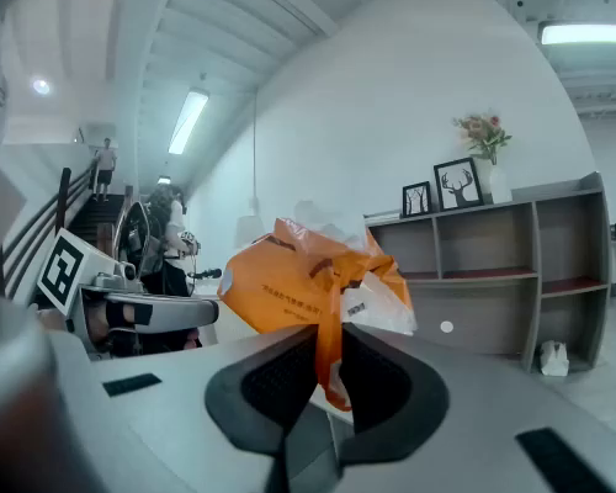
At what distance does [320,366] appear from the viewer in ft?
0.343

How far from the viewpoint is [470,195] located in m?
0.485

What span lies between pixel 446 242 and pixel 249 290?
0.717 m

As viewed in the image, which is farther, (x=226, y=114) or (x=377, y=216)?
(x=226, y=114)

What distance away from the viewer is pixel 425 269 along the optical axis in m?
0.653

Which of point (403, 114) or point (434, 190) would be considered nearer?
point (434, 190)

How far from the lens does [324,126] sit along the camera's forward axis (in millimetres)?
1050

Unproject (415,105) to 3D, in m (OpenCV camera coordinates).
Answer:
(0.473, -0.643, 0.622)

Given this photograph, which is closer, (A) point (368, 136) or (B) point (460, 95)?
(B) point (460, 95)

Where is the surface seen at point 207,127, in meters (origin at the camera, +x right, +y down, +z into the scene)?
(-1.665, -1.855, 2.528)

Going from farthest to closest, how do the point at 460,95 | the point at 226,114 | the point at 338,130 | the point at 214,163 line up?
the point at 214,163 > the point at 226,114 > the point at 338,130 > the point at 460,95

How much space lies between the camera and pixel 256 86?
1.852 m

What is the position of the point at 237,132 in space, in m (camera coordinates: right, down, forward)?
(-0.986, -1.496, 2.202)

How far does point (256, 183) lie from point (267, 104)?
2.849 ft

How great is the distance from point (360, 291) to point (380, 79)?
1169mm

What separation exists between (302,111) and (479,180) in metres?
1.278

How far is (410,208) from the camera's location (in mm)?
646

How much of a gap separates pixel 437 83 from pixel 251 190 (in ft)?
5.545

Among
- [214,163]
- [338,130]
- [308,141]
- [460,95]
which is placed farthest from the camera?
[214,163]

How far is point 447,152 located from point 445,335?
2.451 feet

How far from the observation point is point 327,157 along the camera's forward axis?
1.039m

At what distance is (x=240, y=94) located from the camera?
1.944 m

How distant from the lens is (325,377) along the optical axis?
10.4 centimetres
